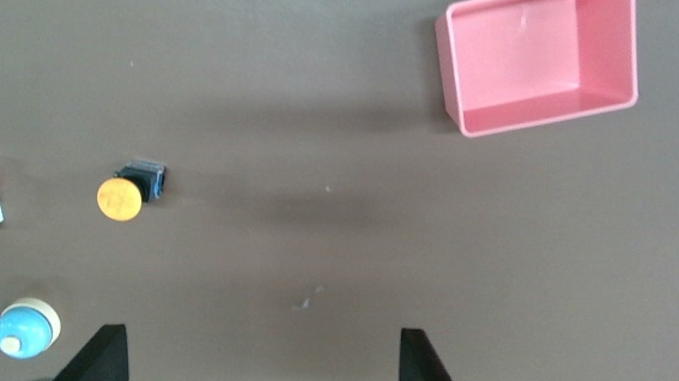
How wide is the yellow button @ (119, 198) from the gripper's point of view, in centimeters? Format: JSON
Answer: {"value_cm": 3.9}
